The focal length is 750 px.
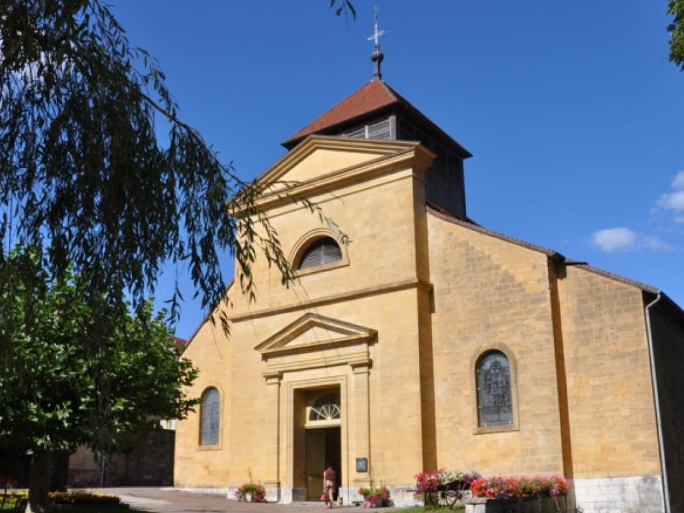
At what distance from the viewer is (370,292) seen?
2131 centimetres

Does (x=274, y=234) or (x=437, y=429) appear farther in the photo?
(x=437, y=429)

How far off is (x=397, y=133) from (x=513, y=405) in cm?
1019

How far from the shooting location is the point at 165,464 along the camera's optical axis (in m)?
34.4

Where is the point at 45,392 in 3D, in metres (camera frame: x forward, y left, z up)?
(14.46, 5.57, -2.57)

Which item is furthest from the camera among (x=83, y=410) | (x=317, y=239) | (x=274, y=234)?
(x=317, y=239)

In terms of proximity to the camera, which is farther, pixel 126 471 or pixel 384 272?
pixel 126 471

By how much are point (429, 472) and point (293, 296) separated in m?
7.18

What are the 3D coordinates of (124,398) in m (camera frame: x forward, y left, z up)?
(14.58, 4.15, -2.71)

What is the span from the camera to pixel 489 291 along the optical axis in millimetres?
19713

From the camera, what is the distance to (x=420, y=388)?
64.5 ft

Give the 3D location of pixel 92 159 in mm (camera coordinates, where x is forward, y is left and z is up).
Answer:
(5777, 1870, 726)

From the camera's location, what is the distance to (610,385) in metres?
17.6

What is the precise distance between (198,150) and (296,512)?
1420 centimetres

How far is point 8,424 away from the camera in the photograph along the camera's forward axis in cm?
1404

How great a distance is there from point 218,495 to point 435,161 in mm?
13102

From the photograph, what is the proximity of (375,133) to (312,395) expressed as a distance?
8.94 m

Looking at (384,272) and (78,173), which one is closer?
(78,173)

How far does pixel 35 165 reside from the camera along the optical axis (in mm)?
5973

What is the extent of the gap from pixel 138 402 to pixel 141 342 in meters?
9.17

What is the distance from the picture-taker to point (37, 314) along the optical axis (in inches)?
523

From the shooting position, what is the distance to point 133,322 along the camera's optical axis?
749 cm

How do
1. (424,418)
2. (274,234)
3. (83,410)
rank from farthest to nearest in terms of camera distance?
(424,418)
(83,410)
(274,234)
